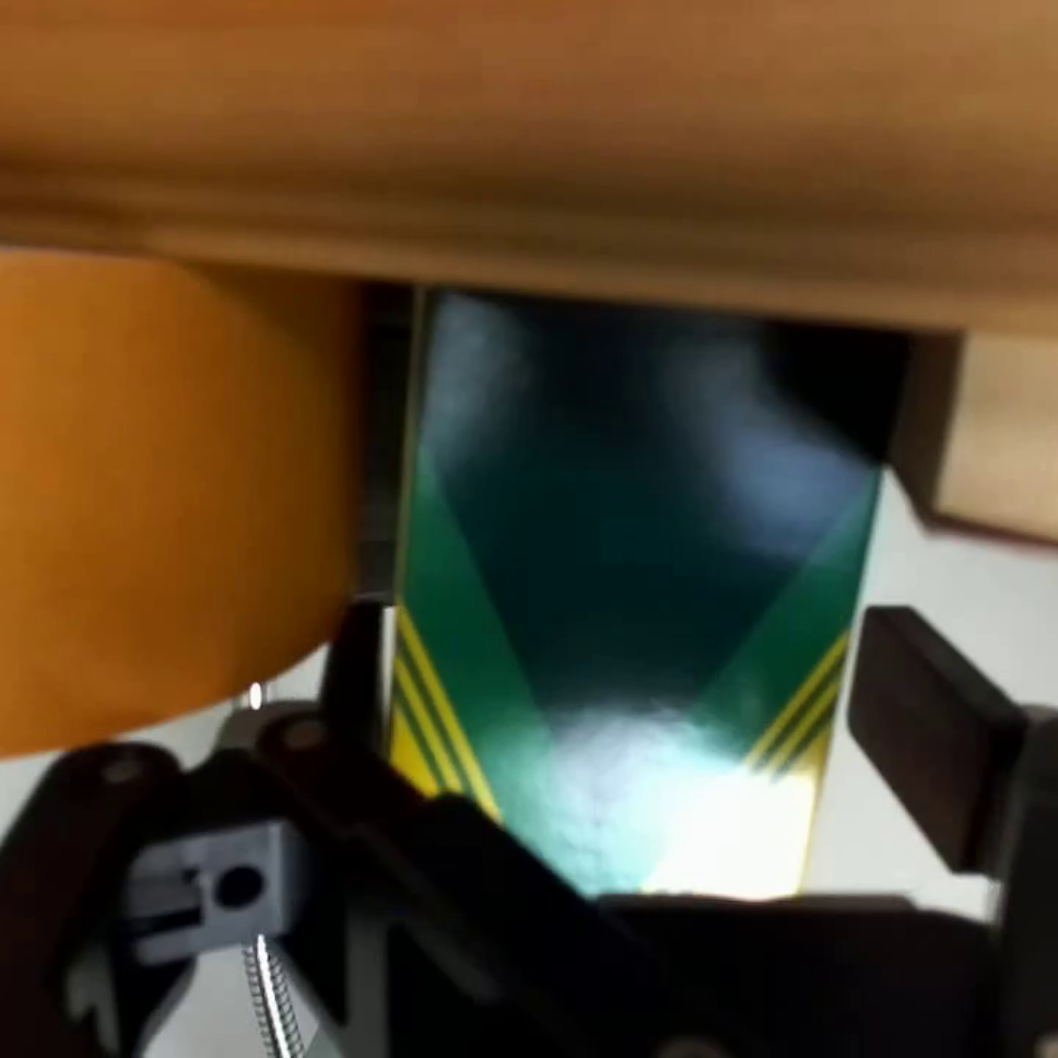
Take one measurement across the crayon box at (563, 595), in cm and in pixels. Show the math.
True span ~ 5.5 cm
Endpoints: (399, 580), (853, 623)
Span in pixels = sqrt((853 - 399)**2 + (623 - 580)**2) = 456 px
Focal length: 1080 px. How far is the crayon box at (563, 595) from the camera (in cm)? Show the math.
Depth = focal length * true span / span in pixels = 1080 * 5.5 / 456 = 13.0 cm
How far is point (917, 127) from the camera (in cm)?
6.5
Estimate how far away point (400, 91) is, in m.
0.075
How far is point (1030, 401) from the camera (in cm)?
9.1
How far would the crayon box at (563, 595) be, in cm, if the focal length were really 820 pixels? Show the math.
Depth = focal length * true span / span in pixels = 820 * 5.5 / 456 = 9.9 cm
